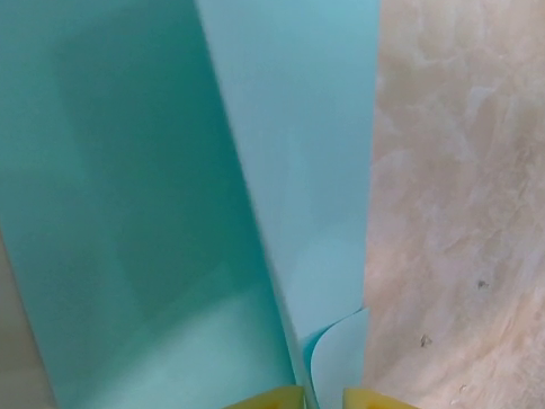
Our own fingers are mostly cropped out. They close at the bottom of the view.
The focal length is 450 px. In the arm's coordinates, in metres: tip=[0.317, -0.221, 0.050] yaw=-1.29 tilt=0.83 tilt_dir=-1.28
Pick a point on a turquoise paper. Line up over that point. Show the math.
Turquoise paper: pixel (137, 197)
Spot straight below the gripper: (227, 339)
Error right in the image ≈ -0.016 m
Error up in the image ≈ 0.042 m
Image right, in the arm's axes = (cos(yaw), sin(yaw)) = (cos(-1.29), sin(-1.29)) = (0.277, -0.961)
Image up, in the arm's axes = (-sin(yaw), cos(yaw)) = (0.961, 0.277)
Move = error right · image right + error up · image up = -0.016 · (0.277, -0.961) + 0.042 · (0.961, 0.277) = (0.036, 0.027) m
New position = tip + move = (0.317, -0.221) + (0.036, 0.027) = (0.353, -0.194) m
Length of the move = √(0.036² + 0.027²) = 0.045 m
Lined up before moving (within 0.02 m)? 0.045 ≥ 0.02, so no
